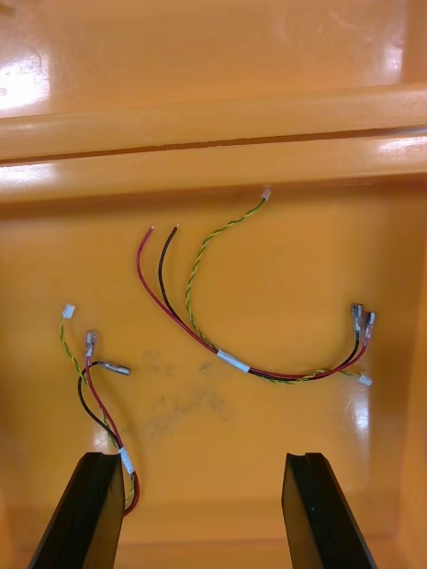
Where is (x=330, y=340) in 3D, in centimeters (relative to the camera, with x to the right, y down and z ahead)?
(7.5, 3.7, 23.6)

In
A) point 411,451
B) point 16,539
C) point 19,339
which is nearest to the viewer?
point 19,339

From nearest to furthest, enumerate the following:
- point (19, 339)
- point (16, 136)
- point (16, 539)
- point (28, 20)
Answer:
point (16, 136) < point (28, 20) < point (19, 339) < point (16, 539)

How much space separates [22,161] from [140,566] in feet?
0.974

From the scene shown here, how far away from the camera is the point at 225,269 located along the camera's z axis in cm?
22.2

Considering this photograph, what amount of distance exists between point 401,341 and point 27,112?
0.264 metres

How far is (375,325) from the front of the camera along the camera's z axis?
23.3cm

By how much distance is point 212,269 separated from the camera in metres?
0.221

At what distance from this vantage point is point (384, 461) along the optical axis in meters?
0.263

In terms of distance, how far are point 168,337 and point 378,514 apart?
0.216 metres

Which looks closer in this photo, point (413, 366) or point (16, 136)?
point (16, 136)

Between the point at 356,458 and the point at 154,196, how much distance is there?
0.755 feet

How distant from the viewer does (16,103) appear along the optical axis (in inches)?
7.62

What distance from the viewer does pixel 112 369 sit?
0.233m

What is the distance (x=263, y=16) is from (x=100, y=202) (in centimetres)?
13.0

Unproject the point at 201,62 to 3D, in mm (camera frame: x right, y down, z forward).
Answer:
(-6, -117, 191)

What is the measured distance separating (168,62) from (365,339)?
7.82 inches

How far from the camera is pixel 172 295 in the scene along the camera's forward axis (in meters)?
0.225

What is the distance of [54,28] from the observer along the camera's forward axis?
0.185 m

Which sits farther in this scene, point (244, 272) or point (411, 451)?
point (411, 451)

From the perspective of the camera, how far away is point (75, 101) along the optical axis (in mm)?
194

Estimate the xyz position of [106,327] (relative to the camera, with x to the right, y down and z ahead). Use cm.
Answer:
(-6.8, 2.7, 23.0)
